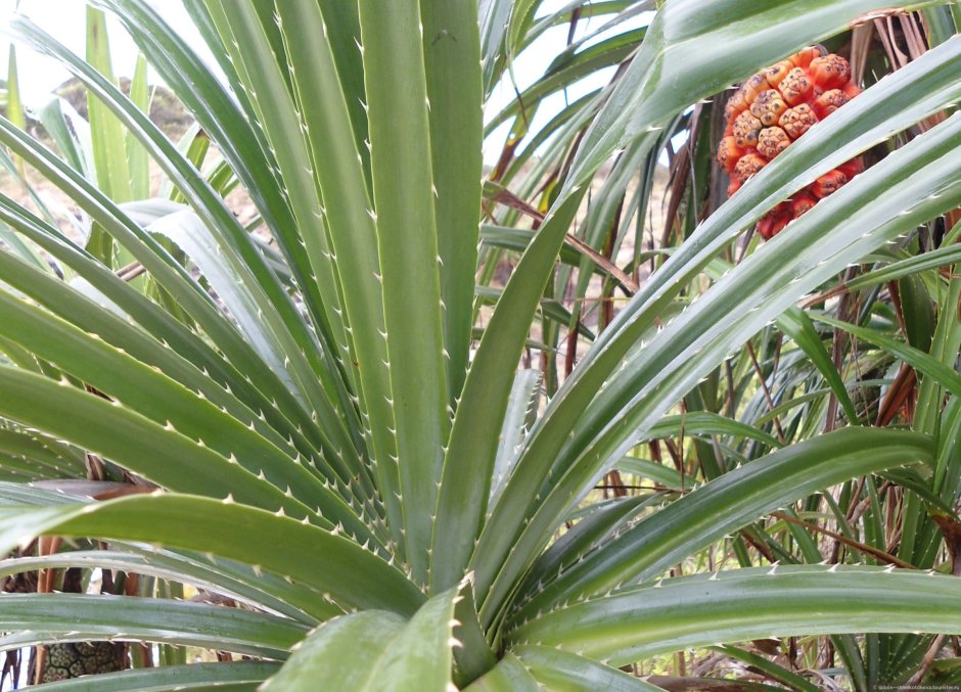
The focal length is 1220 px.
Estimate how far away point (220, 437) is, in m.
0.94
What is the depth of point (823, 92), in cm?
126.1
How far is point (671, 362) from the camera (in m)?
1.02
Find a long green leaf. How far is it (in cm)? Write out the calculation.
Pixel: (731, 508)
Opposite edges: (516, 615), (918, 434)
Size in the image = √((918 − 516)² + (615 − 434)²) = 441 px
Physical size ≈ 38.0 cm
Distance = focal length × physical size ÷ size in the image = 1220 × 38.0 ÷ 441 = 105.1 cm
